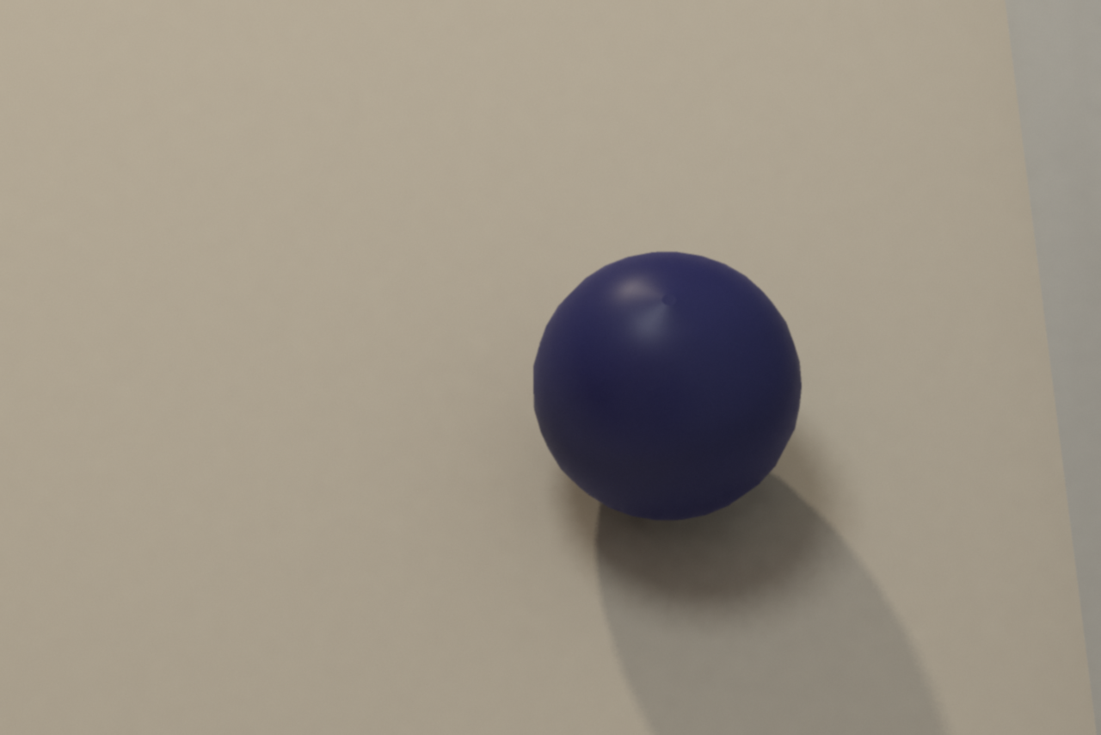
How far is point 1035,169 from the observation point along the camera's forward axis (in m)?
0.564

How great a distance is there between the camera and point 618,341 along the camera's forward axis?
1.618ft

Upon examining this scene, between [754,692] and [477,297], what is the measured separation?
0.334 ft

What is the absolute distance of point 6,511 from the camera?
528 mm

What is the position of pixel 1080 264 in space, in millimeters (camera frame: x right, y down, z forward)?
(93, -18, 511)

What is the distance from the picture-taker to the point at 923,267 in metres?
0.561

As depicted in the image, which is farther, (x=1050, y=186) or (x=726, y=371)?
(x=1050, y=186)

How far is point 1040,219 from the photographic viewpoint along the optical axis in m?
0.558

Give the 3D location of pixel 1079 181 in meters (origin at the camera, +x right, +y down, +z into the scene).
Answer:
(0.093, -0.033, 0.512)

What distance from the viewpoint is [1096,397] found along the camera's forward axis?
1.627 feet

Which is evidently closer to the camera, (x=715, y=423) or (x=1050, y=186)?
(x=715, y=423)

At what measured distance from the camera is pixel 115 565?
1.708 feet

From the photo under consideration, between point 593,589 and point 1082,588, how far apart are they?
0.283 ft

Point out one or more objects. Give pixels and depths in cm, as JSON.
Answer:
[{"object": "ball", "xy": [667, 386], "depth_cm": 49.0}]

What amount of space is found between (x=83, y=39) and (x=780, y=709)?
0.698 feet

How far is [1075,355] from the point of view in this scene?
51.7 cm

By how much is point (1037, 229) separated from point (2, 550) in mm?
206
